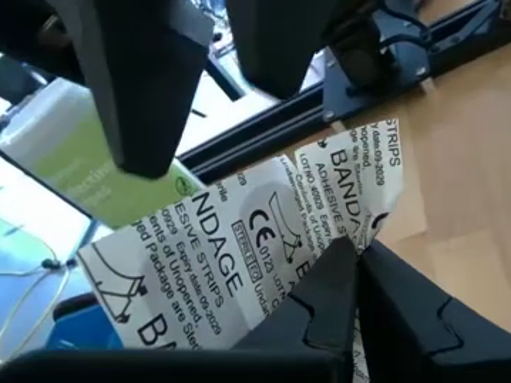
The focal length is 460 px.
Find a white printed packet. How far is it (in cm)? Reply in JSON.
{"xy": [194, 272], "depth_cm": 10.5}
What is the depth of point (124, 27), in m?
0.117
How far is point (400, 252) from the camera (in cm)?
36.6
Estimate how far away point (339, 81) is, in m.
0.530
